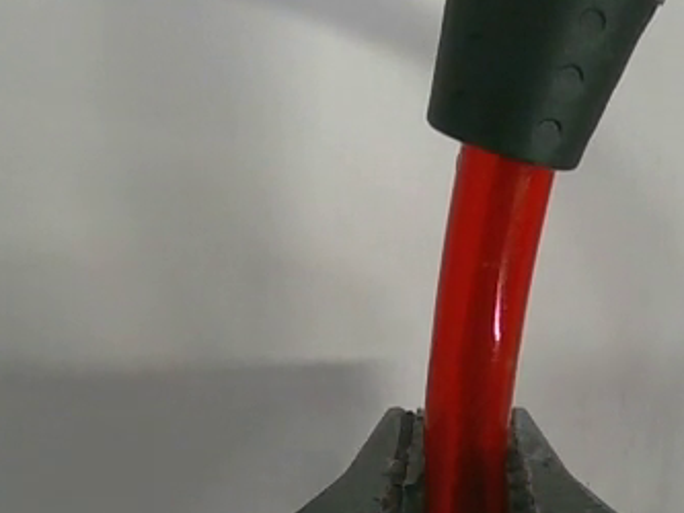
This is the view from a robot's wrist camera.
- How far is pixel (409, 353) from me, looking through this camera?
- 16.9 centimetres.
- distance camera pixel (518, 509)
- 9.0 centimetres.
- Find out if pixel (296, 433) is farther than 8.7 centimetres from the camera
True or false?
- True.
